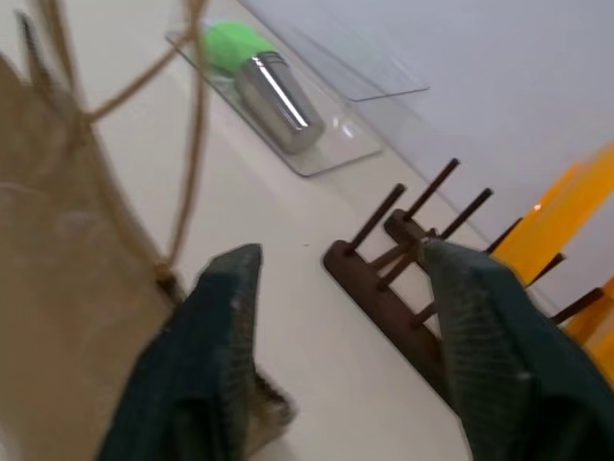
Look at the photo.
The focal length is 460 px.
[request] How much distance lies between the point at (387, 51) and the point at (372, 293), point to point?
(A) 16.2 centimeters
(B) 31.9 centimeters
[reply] (B) 31.9 centimeters
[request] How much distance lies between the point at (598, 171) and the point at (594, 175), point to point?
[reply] 0.6 centimeters.
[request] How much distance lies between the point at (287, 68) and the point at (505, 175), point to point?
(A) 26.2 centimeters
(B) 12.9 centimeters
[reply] (A) 26.2 centimeters
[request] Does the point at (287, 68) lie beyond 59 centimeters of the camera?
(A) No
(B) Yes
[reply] (A) No
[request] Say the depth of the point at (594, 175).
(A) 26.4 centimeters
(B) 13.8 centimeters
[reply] (A) 26.4 centimeters
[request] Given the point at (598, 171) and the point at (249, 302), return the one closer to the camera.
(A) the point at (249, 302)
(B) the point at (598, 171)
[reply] (A) the point at (249, 302)
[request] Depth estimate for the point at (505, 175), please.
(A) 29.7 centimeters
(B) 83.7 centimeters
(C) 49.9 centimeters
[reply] (C) 49.9 centimeters
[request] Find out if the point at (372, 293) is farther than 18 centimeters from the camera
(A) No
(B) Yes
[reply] (B) Yes
